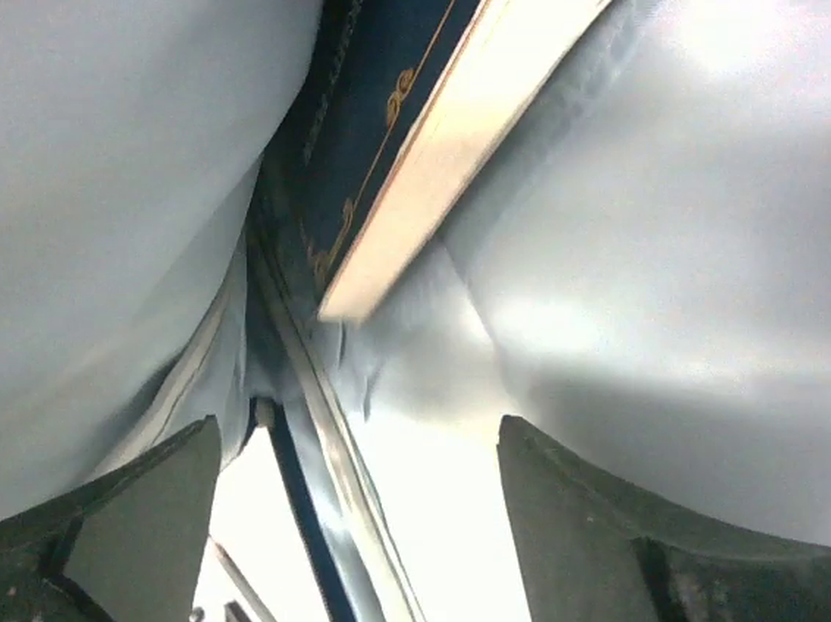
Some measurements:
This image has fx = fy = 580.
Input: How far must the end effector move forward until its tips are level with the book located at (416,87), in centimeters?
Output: 4.6 centimeters
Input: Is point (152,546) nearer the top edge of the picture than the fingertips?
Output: no
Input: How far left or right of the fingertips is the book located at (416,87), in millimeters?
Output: right 14 millimeters
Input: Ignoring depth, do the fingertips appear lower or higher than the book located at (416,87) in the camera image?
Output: lower
